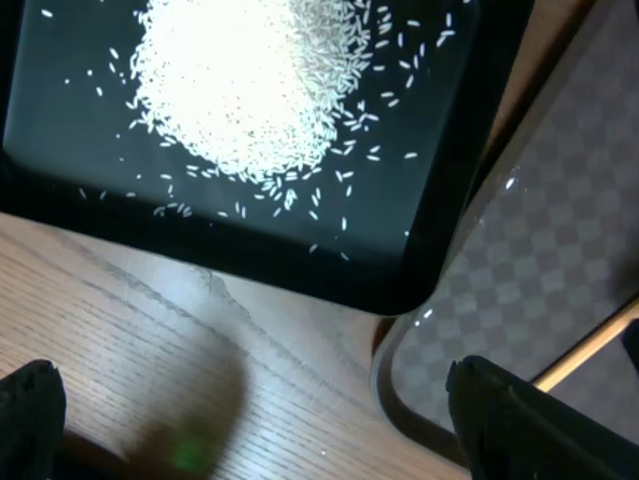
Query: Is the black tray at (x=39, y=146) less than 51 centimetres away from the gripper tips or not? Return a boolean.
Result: True
